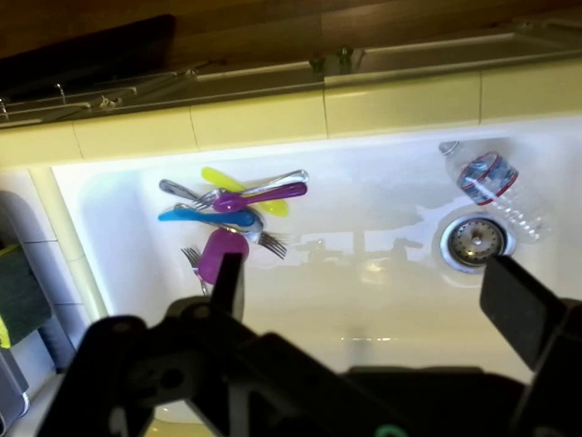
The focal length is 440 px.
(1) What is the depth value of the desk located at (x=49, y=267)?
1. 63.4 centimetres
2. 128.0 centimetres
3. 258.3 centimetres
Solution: 1. 63.4 centimetres
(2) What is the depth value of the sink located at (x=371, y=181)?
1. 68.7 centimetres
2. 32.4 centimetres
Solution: 1. 68.7 centimetres
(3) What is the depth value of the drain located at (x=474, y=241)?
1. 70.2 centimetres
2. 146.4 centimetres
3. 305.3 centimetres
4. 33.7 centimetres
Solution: 1. 70.2 centimetres
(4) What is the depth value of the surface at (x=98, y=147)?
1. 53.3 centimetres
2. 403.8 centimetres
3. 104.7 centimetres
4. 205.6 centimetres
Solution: 1. 53.3 centimetres
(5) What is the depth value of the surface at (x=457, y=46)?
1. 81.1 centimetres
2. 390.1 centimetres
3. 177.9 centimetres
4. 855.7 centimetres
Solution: 1. 81.1 centimetres
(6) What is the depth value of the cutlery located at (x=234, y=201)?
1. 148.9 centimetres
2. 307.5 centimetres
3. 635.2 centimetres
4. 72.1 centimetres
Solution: 4. 72.1 centimetres
